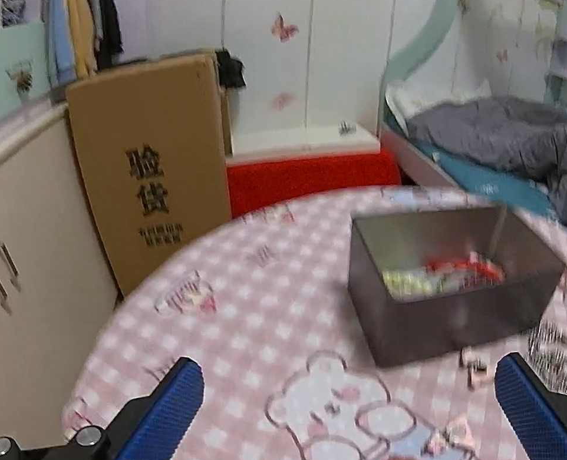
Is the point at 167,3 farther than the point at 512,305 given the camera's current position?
Yes

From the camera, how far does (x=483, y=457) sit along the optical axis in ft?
0.515

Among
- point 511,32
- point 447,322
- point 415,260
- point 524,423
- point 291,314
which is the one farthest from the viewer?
point 511,32

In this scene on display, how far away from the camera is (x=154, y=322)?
0.273 metres

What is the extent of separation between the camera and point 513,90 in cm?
172.5

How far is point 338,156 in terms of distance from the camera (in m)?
1.469

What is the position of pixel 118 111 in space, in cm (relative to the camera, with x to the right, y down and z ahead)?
(-47.0, -33.0, 90.5)

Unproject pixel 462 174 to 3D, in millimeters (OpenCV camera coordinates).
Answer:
(615, -205, 1150)

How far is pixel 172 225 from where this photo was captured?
3.705 feet

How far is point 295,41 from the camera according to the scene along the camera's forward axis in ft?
4.994

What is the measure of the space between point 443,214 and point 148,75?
0.875m

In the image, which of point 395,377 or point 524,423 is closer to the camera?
point 524,423

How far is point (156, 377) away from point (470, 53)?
202.5 centimetres

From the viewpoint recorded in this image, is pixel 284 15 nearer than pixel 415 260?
No

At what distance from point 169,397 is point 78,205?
108.7 cm

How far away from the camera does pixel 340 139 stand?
156.1cm

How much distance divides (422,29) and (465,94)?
0.456 metres

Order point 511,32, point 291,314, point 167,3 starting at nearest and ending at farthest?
point 291,314 → point 167,3 → point 511,32

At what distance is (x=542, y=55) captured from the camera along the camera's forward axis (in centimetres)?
160.1

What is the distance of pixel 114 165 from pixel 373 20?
4.297 ft

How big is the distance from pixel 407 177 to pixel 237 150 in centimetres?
77.0

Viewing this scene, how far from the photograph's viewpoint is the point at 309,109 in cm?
170.9

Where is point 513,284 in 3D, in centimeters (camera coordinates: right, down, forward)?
(14.2, 3.3, 19.4)
